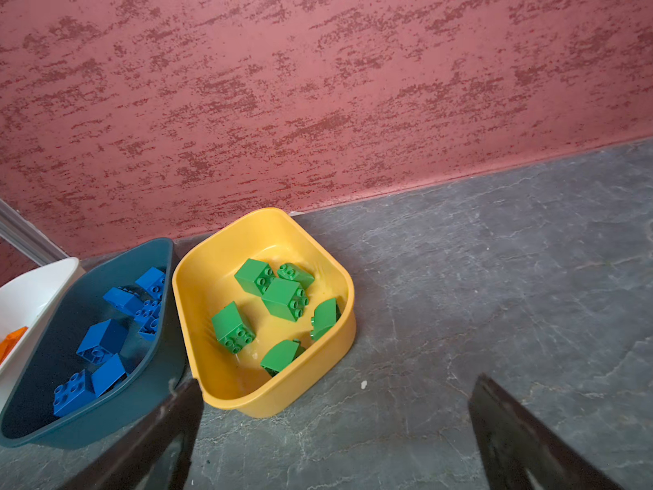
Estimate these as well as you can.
Operator: Which side should I shove the white tub at <21, 305> from, left or right, so it slides out of the frame across the more distant side edge?
Robot: Left.
Operator: The blue brick at <105, 337> would vanish from the frame earliest under a pan in which direction, left or right?
Robot: Right.
Operator: Gust hitting the blue brick at <105, 337> on its centre-facing side: would it move left or right in the photo?
Robot: Left.
